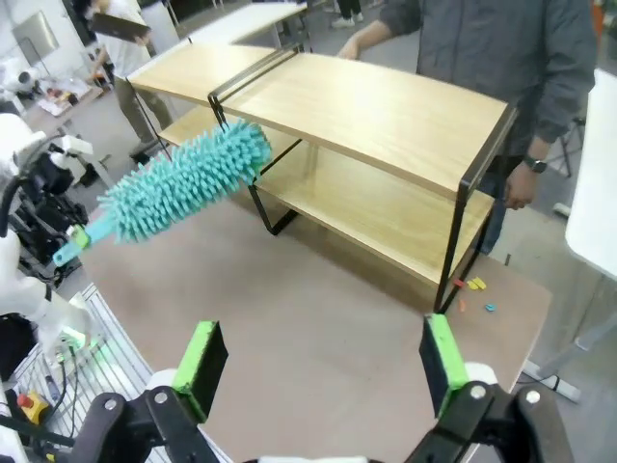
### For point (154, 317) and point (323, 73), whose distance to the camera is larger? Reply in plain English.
Point (154, 317), I'd say.

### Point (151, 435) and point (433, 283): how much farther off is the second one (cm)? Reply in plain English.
38.8 cm behind.

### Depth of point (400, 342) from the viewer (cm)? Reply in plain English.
Somewhere near 58.2 cm.

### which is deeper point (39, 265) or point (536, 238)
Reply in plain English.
Point (39, 265), by depth.

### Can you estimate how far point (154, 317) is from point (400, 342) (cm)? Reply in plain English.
Just about 52.0 cm.

